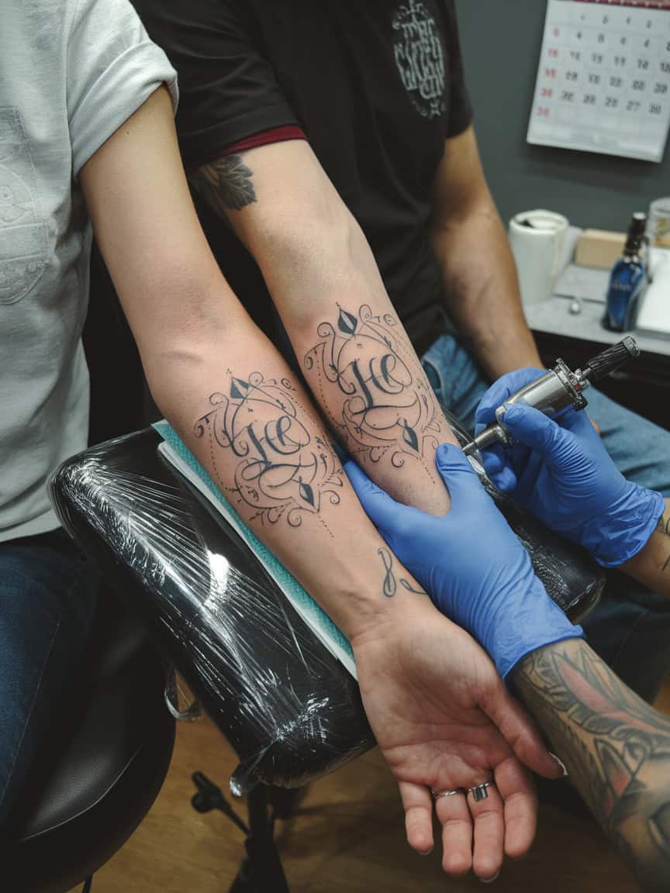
Give me the depth of the blue nitrile glove at <470, 563>. (Unit: m) Reply in plain English.
=> The range from the camera to the blue nitrile glove at <470, 563> is 0.87 meters.
Check: pixel <611, 96> nearer than 3 meters to camera?
=> yes
Straight-line distance, the blue spray bottle at <628, 279> to the white mug at <538, 252>, in m? Reply in plain English.
=> The distance from the blue spray bottle at <628, 279> to the white mug at <538, 252> is 0.13 meters.
checking depth order, the teal towel or the white mug nearer the camera? Reply in plain English.
=> Between the white mug and the teal towel, the nearer to the camera turns out to be the teal towel.
Calculate the distance from pixel <564, 330> to the teal towel at <266, 554>. (Unit: m) Reply in plain English.
=> The teal towel at <266, 554> lies at a distance from pixel <564, 330> of about 0.62 meters.
In the actual world, the blue nitrile glove at <470, 563> is how far from pixel <611, 96>, in m? Reply in plain English.
=> Taking depth into account, the blue nitrile glove at <470, 563> and pixel <611, 96> are 0.80 meters apart.
